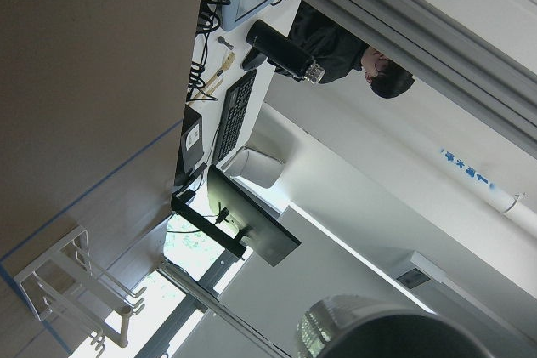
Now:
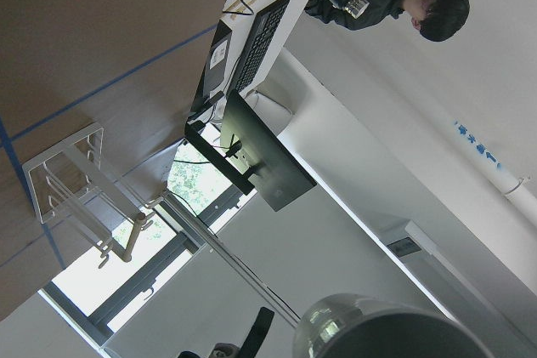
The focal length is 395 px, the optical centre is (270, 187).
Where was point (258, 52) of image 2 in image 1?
[235, 121]
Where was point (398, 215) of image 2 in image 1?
[402, 247]
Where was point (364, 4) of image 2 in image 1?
[321, 72]
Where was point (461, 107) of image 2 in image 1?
[446, 134]
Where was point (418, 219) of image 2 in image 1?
[422, 249]
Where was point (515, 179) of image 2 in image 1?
[510, 196]
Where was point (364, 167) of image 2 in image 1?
[360, 205]
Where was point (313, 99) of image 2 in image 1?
[300, 146]
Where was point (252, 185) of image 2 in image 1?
[244, 247]
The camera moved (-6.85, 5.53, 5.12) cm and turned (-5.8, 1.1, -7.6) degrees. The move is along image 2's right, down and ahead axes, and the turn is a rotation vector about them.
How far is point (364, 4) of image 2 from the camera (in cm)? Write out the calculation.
Match in image 1: (321, 72)
Lens distortion: small
Corrected for the turn = (321, 72) rotated by (5.8, -1.1, 7.6) degrees = (333, 35)
Disparity in x = 333 - 364 = -31 px
Pixels from centre = 333 - 270 = 63 px
Depth = (focal length × move right - pixels from centre × move ahead) / disparity = (395 × (-6.85) - 63 × 5.12) / (-31) = (-2705.75 - 322.56) / (-31) = -3028.31 / (-31) = 97.7 cm
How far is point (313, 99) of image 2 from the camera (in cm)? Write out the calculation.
Match in image 1: (300, 146)
Lens distortion: small
Corrected for the turn = (300, 146) rotated by (5.8, -1.1, 7.6) degrees = (301, 109)
Disparity in x = 301 - 313 = -12 px
Pixels from centre = 301 - 270 = 31 px
Depth = (focal length × move right - pixels from centre × move ahead) / disparity = (395 × (-6.85) - 31 × 5.12) / (-12) = (-2705.75 - 158.72) / (-12) = -2864.47 / (-12) = 238.7 cm
